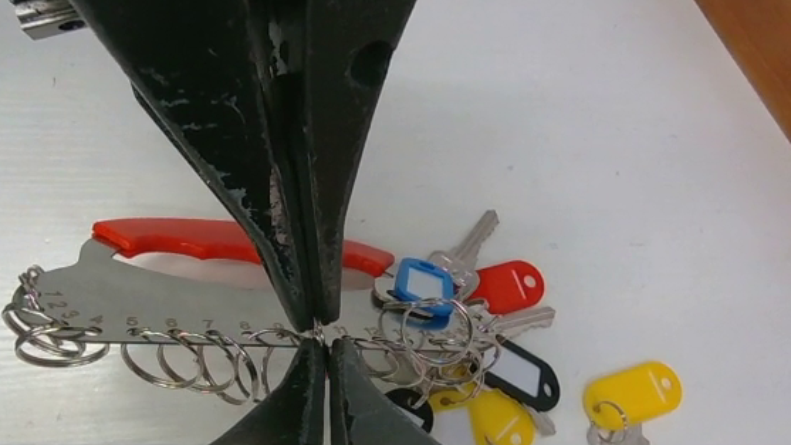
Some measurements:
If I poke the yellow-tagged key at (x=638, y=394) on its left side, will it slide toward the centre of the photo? no
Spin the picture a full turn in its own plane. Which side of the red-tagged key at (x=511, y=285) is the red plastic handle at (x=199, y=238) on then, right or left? left
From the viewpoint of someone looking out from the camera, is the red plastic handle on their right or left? left
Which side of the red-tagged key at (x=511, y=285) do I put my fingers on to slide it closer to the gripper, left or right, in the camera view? right
